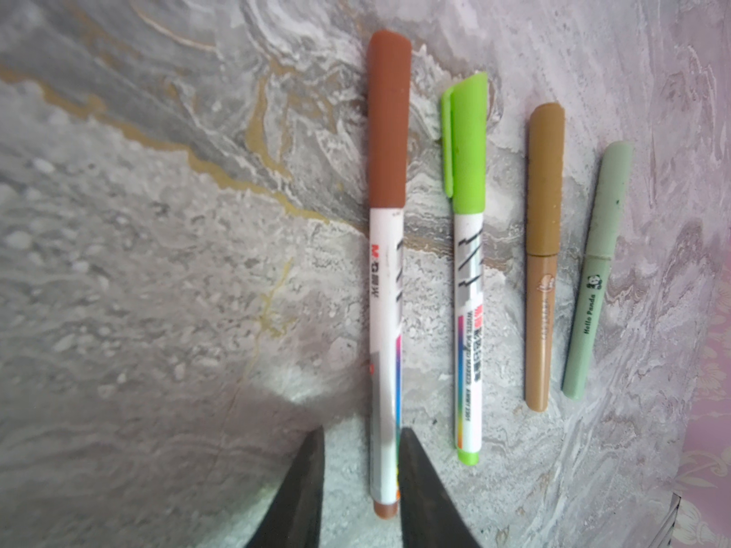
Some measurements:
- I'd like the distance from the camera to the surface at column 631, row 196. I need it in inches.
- 8.2in
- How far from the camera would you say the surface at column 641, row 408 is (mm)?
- 299mm
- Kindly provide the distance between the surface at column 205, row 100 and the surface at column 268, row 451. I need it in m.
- 0.088m
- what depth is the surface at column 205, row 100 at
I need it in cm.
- 6.8cm
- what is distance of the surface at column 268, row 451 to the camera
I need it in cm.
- 9.0cm
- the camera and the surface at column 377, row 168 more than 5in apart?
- no
